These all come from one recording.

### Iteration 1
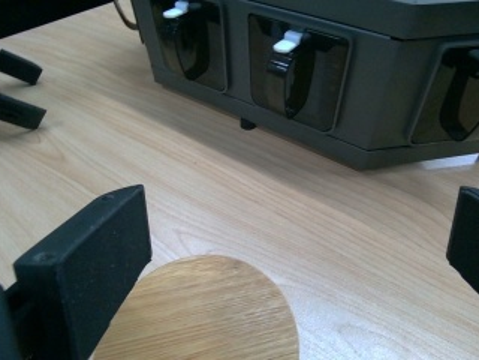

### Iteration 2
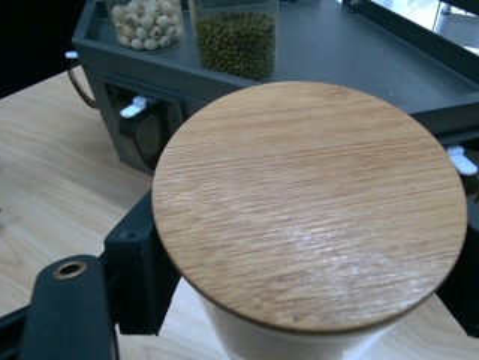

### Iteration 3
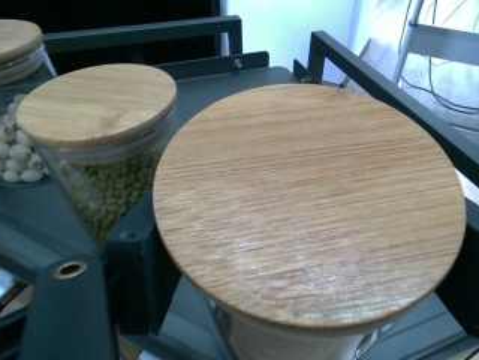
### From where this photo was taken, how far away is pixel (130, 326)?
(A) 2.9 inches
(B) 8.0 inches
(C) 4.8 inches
A

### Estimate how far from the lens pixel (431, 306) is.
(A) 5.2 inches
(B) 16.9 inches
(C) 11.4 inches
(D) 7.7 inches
A

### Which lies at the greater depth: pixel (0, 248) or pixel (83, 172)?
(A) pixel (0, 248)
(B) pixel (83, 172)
A

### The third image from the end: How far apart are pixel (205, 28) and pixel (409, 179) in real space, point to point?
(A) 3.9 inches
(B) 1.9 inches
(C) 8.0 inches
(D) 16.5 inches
C

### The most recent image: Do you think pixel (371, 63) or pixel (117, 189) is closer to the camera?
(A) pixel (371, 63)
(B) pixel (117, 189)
B

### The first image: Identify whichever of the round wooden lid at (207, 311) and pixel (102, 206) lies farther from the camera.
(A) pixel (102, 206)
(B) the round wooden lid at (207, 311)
B

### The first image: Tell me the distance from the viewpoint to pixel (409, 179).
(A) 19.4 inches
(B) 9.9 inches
B

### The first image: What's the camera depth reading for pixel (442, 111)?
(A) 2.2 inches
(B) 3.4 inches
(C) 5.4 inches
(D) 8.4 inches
D

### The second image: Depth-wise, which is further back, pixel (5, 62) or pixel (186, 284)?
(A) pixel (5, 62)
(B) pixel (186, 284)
A

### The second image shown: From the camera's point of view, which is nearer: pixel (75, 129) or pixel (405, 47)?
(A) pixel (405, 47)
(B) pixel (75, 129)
A

